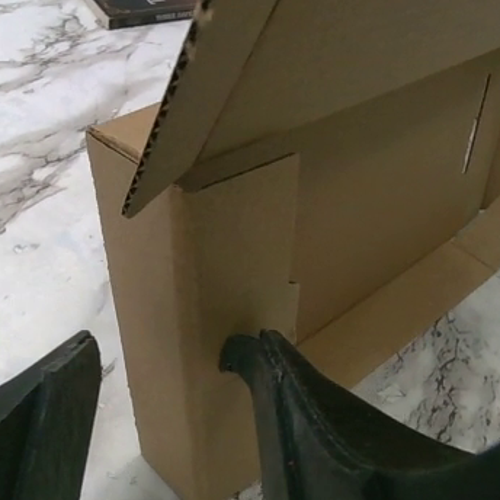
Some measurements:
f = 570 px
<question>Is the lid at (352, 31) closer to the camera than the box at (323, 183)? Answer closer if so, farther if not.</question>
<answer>closer</answer>
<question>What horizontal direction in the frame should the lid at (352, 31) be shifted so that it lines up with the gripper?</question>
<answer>left</answer>
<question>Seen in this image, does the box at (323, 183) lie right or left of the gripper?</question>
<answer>right</answer>
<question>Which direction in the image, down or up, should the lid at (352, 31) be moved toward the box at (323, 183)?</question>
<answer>down</answer>
